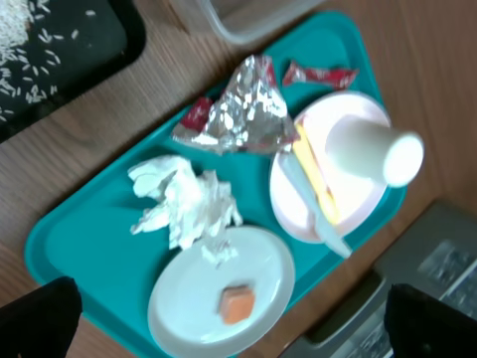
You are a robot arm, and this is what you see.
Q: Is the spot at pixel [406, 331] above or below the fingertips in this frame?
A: In the frame, the spot at pixel [406, 331] is below the fingertips.
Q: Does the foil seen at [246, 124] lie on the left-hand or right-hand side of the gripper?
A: From what I can see, right.
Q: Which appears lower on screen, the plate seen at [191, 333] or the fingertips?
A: In the 2D image, the plate seen at [191, 333] appears lower than the fingertips.
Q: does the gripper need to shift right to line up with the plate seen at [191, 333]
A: no
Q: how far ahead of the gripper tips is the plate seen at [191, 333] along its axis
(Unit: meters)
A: Close to 0.204 m.
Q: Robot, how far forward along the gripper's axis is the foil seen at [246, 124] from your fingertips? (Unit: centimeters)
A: 22.9 cm forward.
